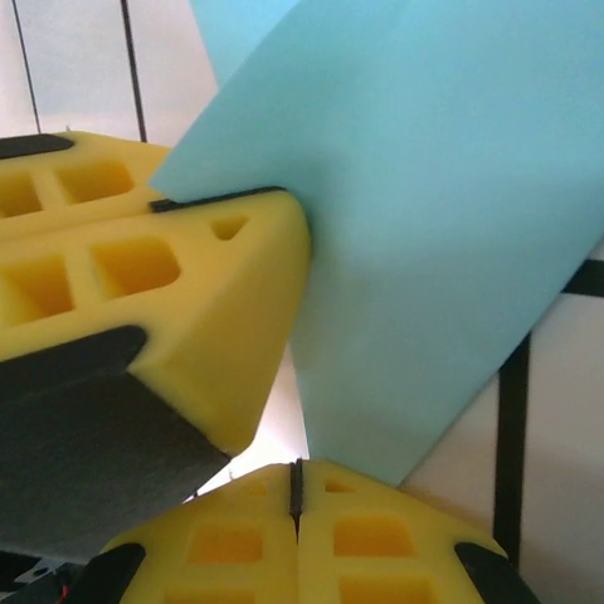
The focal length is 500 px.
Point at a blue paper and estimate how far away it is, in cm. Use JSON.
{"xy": [461, 144], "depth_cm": 6.0}
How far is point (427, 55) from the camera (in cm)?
6.0
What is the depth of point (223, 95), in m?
0.07
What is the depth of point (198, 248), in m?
0.07
